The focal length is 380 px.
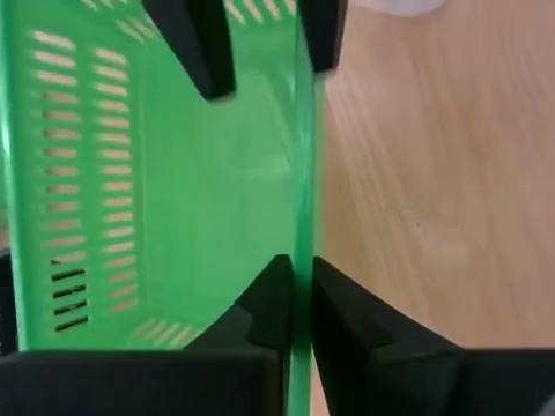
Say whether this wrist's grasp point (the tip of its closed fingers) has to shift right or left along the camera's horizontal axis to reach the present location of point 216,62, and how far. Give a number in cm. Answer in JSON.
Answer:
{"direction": "left", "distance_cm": 2.1}

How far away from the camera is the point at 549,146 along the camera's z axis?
16.4 centimetres

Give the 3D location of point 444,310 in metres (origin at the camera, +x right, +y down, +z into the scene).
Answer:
(0.076, 0.047, 0.173)

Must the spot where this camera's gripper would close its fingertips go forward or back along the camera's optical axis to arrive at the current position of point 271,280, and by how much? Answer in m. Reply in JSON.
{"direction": "back", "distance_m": 0.022}

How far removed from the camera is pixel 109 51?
6.57 inches

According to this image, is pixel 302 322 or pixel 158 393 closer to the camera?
pixel 158 393

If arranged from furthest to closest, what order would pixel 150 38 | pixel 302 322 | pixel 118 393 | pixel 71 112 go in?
pixel 150 38 → pixel 71 112 → pixel 302 322 → pixel 118 393

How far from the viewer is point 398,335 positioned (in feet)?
0.21

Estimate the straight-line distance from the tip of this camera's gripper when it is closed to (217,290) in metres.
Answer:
0.07

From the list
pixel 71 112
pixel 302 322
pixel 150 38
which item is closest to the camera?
pixel 302 322

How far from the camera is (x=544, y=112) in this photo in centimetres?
16.7

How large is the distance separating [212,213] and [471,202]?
119mm

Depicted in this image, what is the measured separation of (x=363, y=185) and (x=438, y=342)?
0.468 feet

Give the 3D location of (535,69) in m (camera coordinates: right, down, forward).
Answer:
(0.116, -0.062, 0.170)

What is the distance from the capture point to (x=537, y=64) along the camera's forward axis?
17.0 cm

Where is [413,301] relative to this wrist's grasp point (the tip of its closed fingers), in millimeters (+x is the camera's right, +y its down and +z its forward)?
(58, 24, 70)

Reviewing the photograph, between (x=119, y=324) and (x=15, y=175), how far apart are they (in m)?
0.08

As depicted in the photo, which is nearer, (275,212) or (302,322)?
(302,322)

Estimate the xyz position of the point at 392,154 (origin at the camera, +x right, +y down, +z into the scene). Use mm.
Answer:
(59, -27, 193)

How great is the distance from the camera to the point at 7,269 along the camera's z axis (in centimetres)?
25.9

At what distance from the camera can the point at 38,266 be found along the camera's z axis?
0.464 feet

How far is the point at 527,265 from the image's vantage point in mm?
161

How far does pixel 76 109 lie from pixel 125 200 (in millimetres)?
46

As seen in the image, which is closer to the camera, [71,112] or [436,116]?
[71,112]

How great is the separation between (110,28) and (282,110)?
87 millimetres

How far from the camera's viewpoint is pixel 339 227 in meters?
0.20

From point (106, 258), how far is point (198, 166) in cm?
5.9
